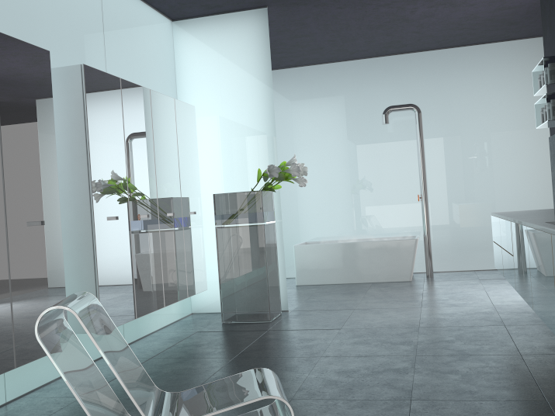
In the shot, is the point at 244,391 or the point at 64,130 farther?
the point at 64,130

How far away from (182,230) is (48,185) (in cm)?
271

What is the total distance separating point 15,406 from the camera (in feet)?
15.8

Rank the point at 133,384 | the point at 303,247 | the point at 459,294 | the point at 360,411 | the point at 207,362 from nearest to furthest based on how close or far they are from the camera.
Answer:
the point at 133,384 < the point at 360,411 < the point at 207,362 < the point at 459,294 < the point at 303,247

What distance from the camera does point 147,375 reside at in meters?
4.00

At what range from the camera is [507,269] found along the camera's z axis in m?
5.90

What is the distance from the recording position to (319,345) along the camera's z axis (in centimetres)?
633

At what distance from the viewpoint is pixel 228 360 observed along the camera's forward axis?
594 cm

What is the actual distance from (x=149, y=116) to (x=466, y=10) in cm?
500

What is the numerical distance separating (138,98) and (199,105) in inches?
85.2

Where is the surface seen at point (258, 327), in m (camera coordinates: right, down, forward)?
(-0.21, 1.30, 7.51)

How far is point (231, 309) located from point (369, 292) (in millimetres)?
2698

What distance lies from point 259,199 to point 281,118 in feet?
16.1

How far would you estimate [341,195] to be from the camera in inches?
480

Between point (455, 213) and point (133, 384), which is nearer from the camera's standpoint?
point (133, 384)

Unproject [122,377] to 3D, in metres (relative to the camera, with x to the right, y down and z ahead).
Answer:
(-0.78, 0.86, 3.45)

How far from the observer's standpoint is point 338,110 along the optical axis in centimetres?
1219

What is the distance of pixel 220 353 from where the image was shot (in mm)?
6250

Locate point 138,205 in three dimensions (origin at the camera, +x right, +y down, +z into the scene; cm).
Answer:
(-131, -3, 645)

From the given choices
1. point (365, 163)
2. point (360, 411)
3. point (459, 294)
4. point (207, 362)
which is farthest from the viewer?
point (365, 163)

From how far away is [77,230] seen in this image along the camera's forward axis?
18.4ft

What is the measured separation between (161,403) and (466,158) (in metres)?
9.04

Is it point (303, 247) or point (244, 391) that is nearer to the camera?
point (244, 391)
